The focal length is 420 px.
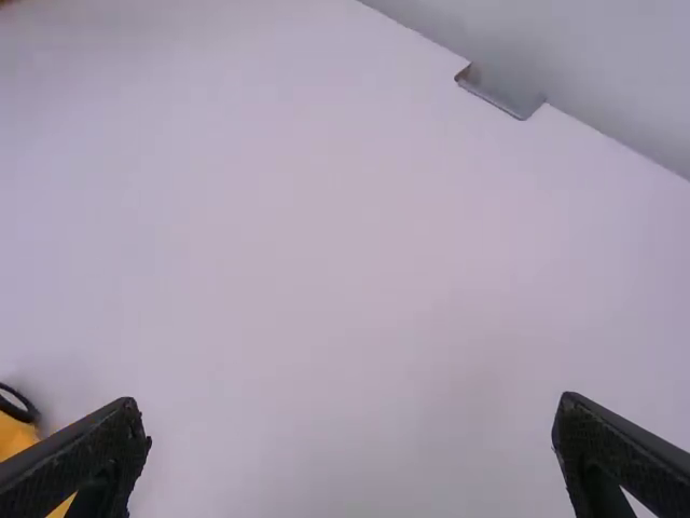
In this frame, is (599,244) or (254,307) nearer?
(254,307)

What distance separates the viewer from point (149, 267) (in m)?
0.24

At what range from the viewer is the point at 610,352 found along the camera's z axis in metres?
0.22

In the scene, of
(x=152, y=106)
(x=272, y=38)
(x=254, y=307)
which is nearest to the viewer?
(x=254, y=307)

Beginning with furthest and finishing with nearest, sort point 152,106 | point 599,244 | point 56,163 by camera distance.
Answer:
point 152,106
point 56,163
point 599,244

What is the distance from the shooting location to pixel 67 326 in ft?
0.72

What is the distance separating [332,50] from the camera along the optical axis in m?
0.34

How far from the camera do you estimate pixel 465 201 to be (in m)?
0.27

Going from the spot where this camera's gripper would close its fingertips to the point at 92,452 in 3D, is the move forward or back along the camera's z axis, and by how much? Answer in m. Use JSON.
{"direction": "back", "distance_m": 0.018}

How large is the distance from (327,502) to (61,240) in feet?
0.68

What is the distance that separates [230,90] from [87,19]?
0.513ft

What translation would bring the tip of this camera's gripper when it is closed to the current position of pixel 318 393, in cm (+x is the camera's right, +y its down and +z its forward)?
(-1.4, 2.8, 11.1)

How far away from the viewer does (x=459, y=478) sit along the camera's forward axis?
18.8cm

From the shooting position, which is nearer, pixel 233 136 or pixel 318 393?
pixel 318 393

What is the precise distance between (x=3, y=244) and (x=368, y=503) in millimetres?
245

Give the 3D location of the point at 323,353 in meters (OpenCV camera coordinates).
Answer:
(-0.011, 0.045, 0.215)

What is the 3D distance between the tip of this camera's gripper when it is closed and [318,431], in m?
0.11

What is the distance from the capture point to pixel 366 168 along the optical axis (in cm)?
27.7

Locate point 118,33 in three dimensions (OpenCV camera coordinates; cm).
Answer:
(-18.7, -18.9, 34.3)

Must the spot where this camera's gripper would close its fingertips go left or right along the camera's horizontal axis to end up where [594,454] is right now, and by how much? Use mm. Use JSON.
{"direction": "right", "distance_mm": 46}

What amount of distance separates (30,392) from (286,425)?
0.412 ft

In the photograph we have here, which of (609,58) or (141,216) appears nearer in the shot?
(141,216)

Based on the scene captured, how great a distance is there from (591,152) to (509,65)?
0.10 meters

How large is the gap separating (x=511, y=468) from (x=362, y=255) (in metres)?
0.13

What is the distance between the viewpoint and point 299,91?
31.3cm

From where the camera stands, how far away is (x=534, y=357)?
0.711ft

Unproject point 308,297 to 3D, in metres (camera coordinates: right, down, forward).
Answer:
(-0.020, 0.018, 0.231)
